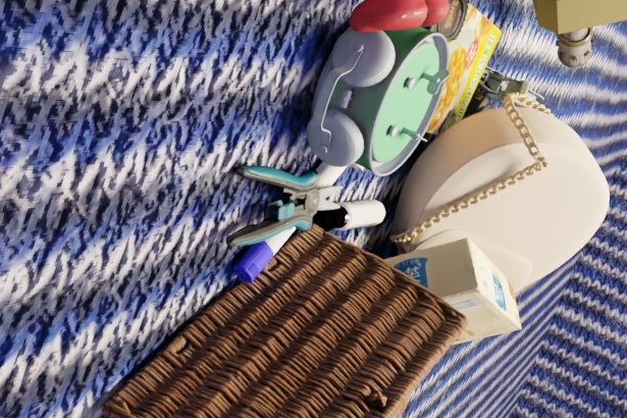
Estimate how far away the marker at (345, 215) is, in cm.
85.7
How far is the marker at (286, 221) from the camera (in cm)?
74.9
